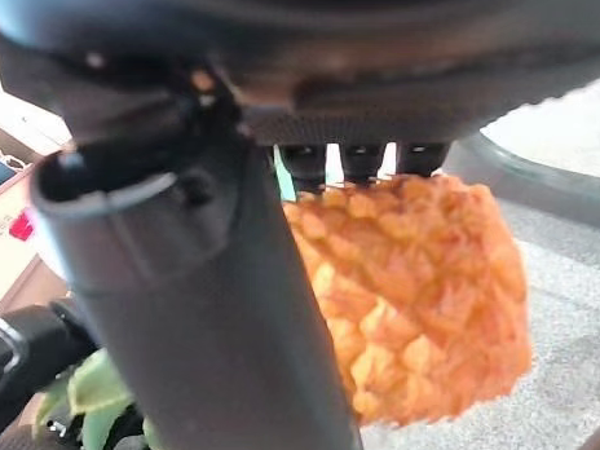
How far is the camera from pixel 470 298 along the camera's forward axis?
0.339 ft

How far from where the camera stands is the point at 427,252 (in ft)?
0.35

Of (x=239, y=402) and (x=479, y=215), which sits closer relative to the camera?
(x=239, y=402)

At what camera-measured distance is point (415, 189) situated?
118 mm

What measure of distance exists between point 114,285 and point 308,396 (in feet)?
0.12

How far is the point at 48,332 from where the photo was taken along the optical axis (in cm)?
16.3

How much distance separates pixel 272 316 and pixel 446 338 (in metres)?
0.06

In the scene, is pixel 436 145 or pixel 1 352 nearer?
pixel 436 145

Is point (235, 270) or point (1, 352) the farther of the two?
point (1, 352)

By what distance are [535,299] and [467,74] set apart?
22.11 inches

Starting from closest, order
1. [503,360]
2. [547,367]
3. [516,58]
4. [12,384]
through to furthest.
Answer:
[516,58]
[503,360]
[12,384]
[547,367]

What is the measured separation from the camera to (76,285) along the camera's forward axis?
51 mm

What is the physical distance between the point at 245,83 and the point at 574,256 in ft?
1.96

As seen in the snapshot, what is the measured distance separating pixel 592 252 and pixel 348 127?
22.74 inches

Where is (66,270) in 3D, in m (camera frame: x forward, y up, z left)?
(0.050, -0.006, 0.029)

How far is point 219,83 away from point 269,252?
0.02 m

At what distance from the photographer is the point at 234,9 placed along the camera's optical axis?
0.05 m

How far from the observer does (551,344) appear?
452mm

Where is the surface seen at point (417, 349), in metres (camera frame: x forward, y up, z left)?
(0.101, -0.034, -0.032)

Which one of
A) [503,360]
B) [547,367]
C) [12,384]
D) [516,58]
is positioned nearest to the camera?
[516,58]

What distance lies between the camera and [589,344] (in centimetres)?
42.2

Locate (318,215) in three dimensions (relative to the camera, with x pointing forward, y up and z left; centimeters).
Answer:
(11.8, 0.3, -0.6)

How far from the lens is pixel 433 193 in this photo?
119 millimetres
